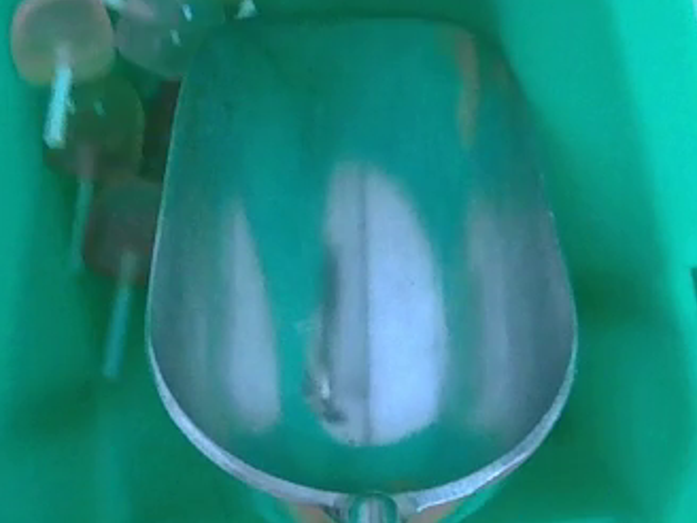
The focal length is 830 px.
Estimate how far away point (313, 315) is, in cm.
11.8
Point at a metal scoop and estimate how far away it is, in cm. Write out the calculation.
Pixel: (362, 311)
Edge pixels: (177, 420), (553, 420)
Size in pixels = 553 - 177 = 376 px
Physical size ≈ 5.1 cm
Distance from the camera = focal length * physical size / size in pixels = 830 * 5.1 / 376 = 11.3 cm
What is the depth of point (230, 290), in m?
0.121
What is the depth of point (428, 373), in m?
0.115
